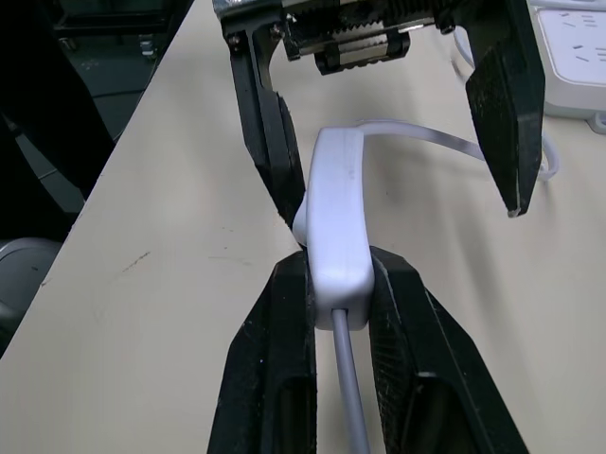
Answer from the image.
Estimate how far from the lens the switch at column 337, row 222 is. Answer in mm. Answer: It's roughly 84 millimeters from the lens.
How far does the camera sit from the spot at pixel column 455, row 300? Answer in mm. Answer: I'd say 173 millimeters.
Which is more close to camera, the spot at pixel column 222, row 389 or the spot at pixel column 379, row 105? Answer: The spot at pixel column 222, row 389 is in front.
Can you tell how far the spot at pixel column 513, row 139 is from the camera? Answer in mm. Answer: It's 109 millimeters away.
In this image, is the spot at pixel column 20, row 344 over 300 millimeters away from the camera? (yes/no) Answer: No
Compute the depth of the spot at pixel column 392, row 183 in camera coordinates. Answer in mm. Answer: About 212 millimeters from the camera.
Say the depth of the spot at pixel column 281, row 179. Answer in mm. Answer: Somewhere near 111 millimeters.
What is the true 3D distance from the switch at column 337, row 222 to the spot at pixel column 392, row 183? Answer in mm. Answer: Approximately 138 millimeters.
